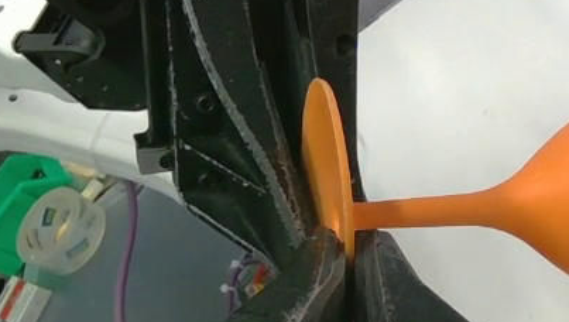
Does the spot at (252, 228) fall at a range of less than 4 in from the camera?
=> No.
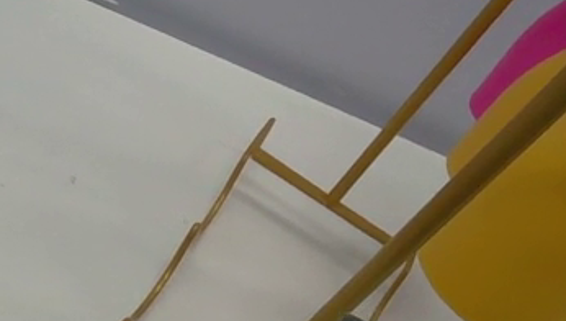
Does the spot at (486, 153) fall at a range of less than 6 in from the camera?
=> No.
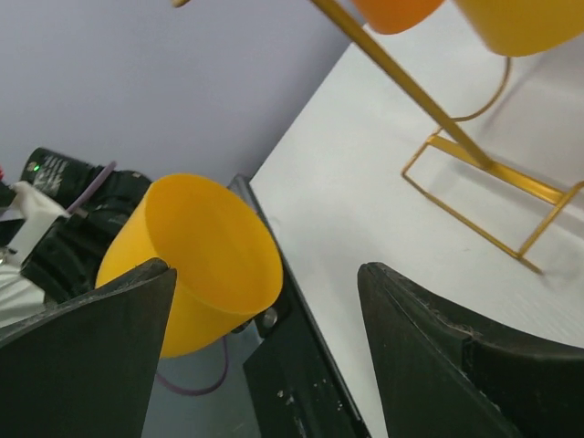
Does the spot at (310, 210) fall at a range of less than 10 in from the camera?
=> No.
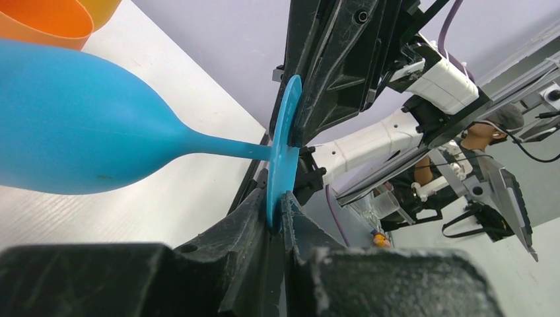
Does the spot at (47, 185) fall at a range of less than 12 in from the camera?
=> Yes.
